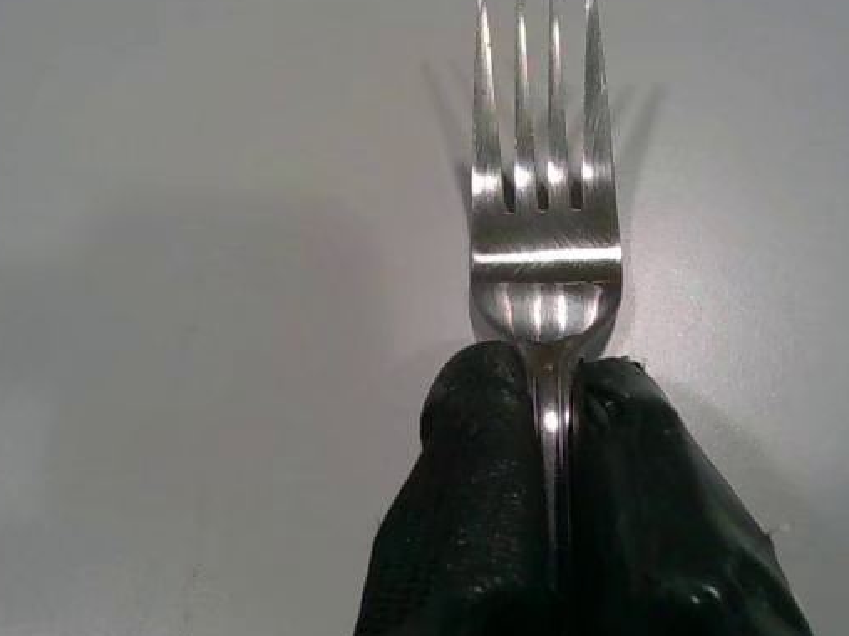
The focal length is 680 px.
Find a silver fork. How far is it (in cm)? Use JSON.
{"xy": [545, 240], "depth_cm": 11.4}
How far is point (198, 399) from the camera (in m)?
0.11
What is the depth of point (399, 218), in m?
0.12
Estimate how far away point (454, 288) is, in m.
0.11
